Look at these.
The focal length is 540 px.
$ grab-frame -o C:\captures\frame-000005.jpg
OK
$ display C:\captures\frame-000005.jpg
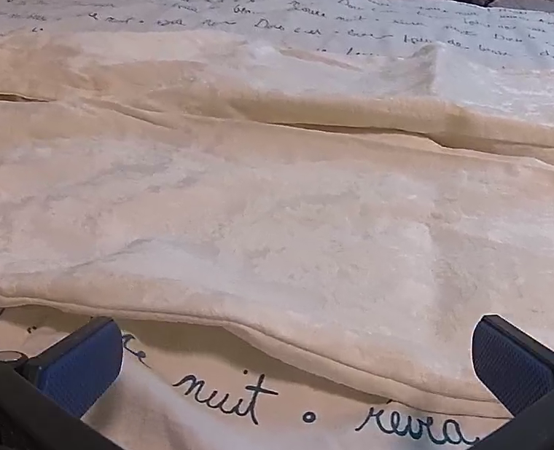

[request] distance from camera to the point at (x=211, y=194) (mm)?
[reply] 303 mm
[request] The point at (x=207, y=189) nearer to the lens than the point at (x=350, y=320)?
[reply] Nope
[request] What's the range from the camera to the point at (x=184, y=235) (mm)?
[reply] 279 mm
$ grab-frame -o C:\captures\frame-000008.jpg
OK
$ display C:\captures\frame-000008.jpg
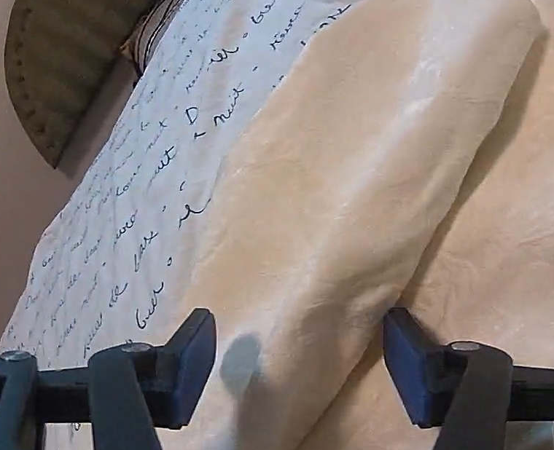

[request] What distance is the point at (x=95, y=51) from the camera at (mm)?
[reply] 1347 mm
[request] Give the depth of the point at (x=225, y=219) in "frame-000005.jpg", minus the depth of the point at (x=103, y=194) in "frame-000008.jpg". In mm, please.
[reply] -290 mm
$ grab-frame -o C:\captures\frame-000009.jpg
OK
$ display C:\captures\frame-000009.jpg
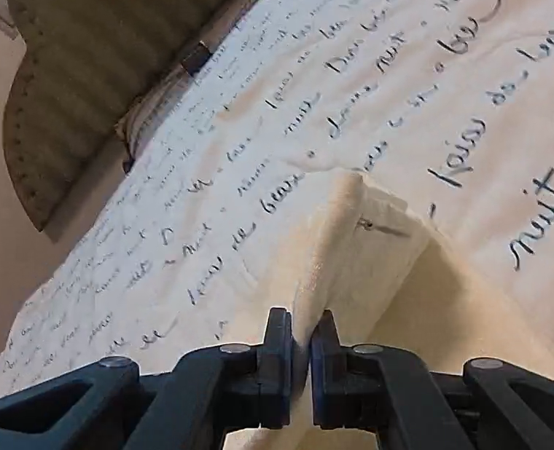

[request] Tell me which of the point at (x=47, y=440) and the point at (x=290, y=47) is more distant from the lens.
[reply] The point at (x=290, y=47)
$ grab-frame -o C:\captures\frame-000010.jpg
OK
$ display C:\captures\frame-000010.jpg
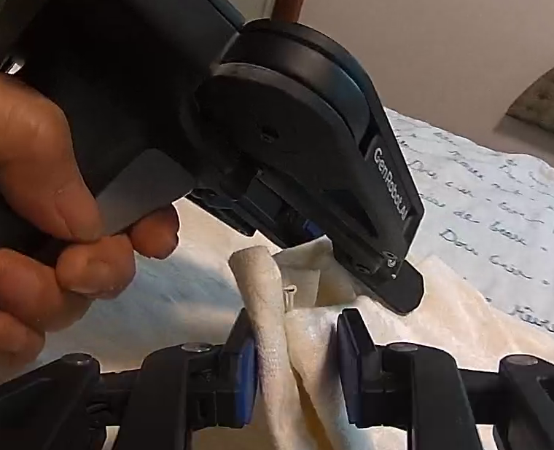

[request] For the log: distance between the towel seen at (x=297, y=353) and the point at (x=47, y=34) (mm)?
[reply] 96 mm
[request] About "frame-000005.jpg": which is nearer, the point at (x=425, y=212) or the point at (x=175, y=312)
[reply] The point at (x=175, y=312)
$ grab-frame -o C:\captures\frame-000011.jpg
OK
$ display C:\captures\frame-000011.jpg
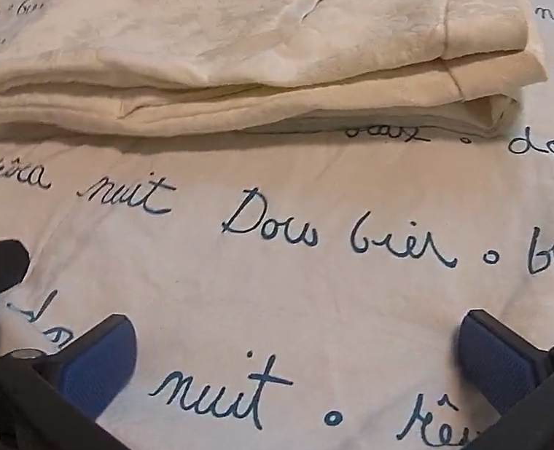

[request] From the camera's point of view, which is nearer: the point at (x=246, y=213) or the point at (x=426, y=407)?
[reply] The point at (x=426, y=407)
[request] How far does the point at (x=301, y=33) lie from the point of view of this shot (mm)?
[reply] 230 mm
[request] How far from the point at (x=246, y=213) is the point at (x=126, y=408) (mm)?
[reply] 82 mm
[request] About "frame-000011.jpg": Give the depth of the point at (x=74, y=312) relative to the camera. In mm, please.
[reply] 167 mm
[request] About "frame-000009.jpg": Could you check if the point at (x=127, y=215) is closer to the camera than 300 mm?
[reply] Nope
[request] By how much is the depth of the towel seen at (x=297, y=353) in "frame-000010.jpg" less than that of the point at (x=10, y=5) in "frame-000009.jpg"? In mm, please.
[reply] 1144 mm
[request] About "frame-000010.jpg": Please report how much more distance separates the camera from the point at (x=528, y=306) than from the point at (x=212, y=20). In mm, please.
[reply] 216 mm
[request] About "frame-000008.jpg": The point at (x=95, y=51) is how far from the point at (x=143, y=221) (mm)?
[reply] 1116 mm
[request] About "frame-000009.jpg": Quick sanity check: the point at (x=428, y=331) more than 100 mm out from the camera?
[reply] Yep
